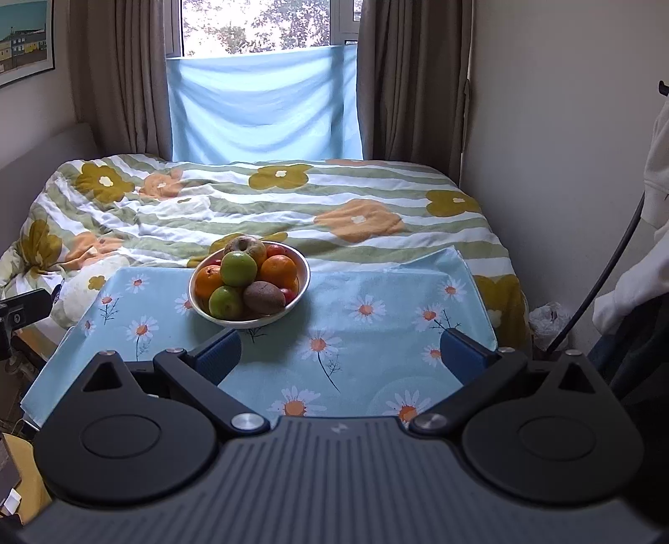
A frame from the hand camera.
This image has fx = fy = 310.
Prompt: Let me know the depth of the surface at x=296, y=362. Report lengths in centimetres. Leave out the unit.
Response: 39.4

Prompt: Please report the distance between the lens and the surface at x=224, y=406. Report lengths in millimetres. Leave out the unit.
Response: 62

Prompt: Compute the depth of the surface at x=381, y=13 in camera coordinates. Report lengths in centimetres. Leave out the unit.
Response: 113.8

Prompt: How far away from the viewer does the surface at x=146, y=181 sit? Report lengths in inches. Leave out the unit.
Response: 50.9

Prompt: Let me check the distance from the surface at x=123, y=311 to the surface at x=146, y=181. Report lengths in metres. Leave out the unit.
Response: 1.123

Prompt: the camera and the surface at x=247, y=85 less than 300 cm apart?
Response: yes

